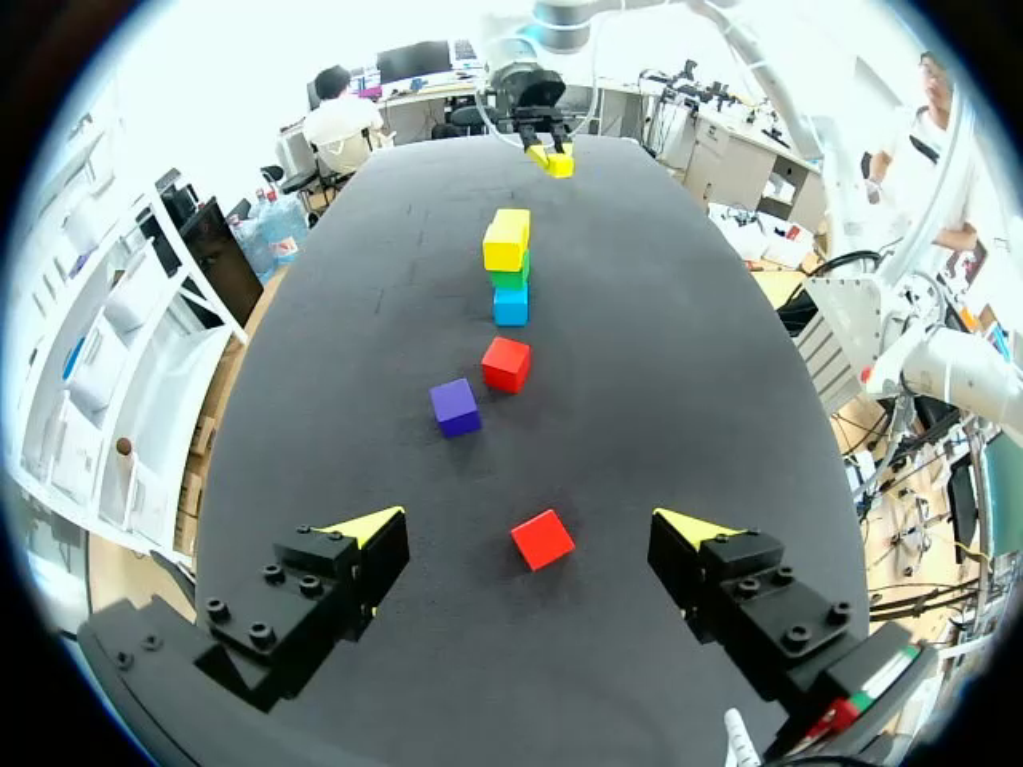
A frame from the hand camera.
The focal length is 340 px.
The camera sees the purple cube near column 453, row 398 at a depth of 245 millimetres.
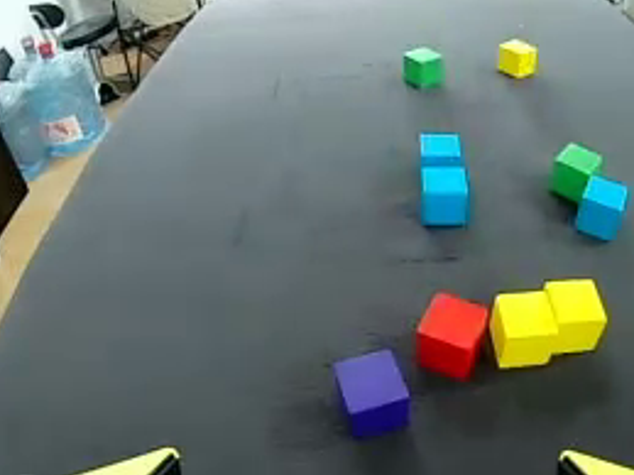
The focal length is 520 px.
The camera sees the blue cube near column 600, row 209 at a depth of 330 millimetres.
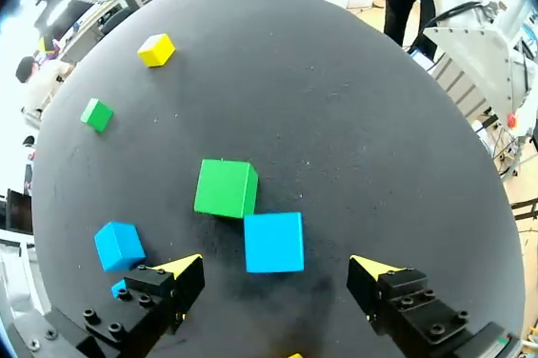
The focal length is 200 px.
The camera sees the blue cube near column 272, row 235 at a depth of 100 millimetres.
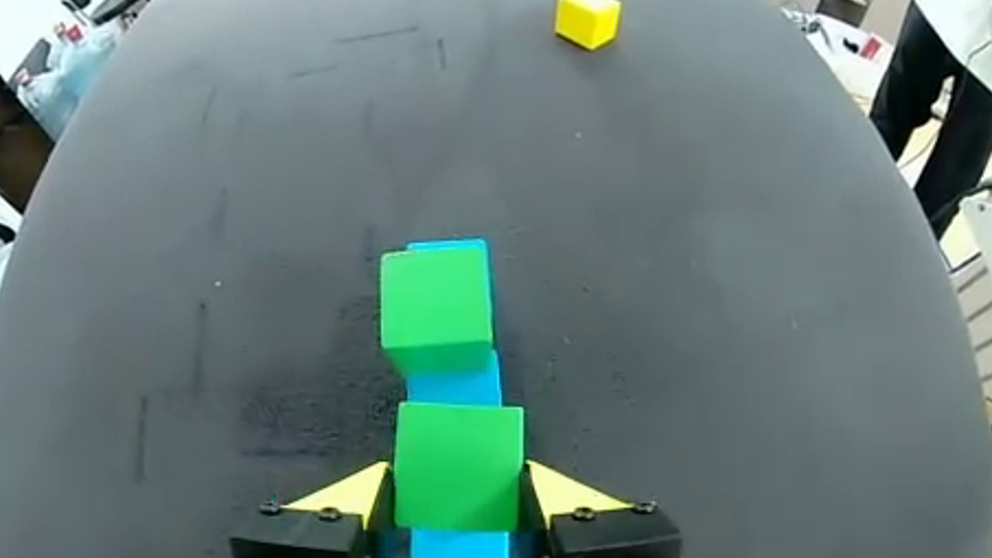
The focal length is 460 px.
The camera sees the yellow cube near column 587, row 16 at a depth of 244 millimetres.
